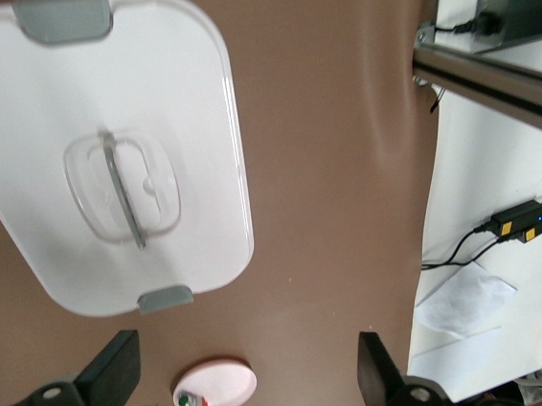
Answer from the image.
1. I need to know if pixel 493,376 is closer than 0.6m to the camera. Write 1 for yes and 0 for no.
0
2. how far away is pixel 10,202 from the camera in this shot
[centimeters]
Pixel 10,202 sits about 34.1cm away.
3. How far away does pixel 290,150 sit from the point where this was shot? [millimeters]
I'd say 567mm.
